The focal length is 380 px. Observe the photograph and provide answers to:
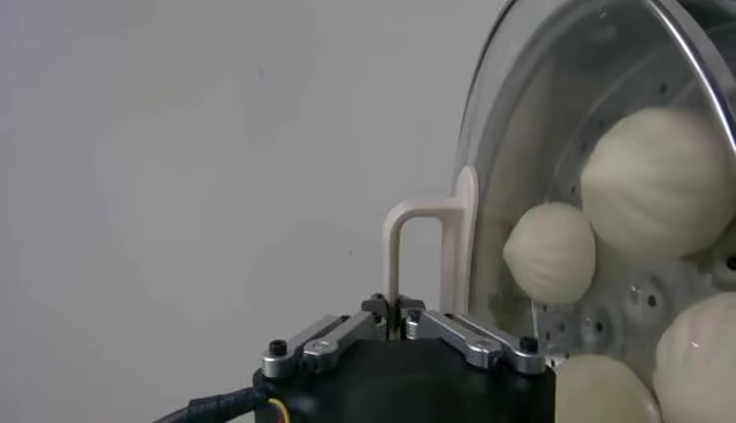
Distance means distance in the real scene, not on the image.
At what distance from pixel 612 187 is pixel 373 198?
34.8 cm

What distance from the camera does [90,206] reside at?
1.659ft

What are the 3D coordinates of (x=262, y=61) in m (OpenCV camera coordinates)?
(-0.137, -0.193, 0.473)

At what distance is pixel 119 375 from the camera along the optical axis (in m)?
0.55

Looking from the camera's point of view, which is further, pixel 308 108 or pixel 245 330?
pixel 245 330

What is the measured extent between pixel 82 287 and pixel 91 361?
114mm

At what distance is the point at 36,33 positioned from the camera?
46.2 cm

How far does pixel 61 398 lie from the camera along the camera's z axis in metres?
0.56

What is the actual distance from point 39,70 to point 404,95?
461 mm

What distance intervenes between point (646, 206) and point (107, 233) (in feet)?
1.96

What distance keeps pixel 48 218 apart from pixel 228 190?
0.25 metres

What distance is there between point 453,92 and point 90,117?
0.47 metres

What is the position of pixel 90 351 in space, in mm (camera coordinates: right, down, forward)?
(-410, 198, 545)

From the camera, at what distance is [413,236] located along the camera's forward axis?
0.53 meters

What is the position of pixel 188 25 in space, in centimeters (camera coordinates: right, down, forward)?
(-22.8, -23.4, 46.4)

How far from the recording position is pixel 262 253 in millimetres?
525

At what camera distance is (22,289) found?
0.53 m

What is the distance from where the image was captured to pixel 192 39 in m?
0.47

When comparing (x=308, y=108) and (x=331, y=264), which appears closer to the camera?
(x=308, y=108)

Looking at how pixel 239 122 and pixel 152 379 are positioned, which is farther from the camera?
pixel 152 379

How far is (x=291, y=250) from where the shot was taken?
1.723 ft
